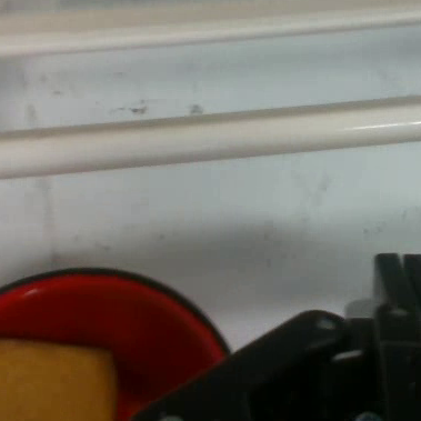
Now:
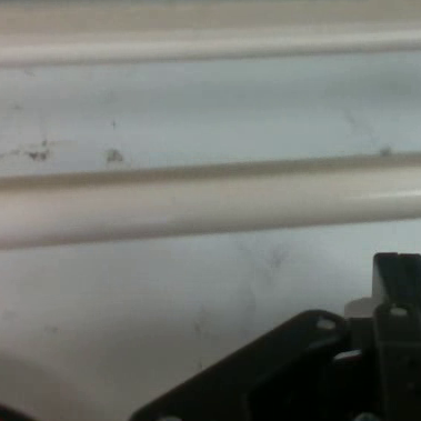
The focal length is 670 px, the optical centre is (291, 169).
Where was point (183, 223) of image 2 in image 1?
[259, 144]
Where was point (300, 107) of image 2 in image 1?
[340, 65]
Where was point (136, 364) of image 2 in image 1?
[222, 260]
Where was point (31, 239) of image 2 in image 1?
[159, 157]
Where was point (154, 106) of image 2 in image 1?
[224, 69]
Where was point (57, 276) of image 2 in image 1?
[160, 199]
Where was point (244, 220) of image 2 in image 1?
[300, 141]
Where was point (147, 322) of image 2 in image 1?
[228, 231]
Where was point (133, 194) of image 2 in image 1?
[224, 125]
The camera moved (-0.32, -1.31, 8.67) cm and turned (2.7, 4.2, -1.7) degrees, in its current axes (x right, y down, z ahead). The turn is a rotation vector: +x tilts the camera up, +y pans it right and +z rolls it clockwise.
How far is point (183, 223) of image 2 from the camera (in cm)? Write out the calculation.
Match in image 1: (259, 144)
Lens distortion: small
Corrected for the turn = (259, 144) rotated by (-2.7, -4.2, 1.7) degrees = (210, 174)
Parallax in y = 174 - 223 = -49 px
Pixels from centre = 174 - 169 = 5 px
Depth = (focal length * move down - pixels from centre * move ahead) / parallax = (670 * (-1.31) - 5 * 8.67) / (-49) = (-877.7 - 43.35) / (-49) = -921.05 / (-49) = 18.8 cm
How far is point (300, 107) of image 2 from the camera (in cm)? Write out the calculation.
Match in image 1: (340, 65)
Lens distortion: small
Corrected for the turn = (340, 65) rotated by (-2.7, -4.2, 1.7) degrees = (293, 98)
Parallax in y = 98 - 107 = -9 px, too small to triangulate
Depth ~ 34.2 cm
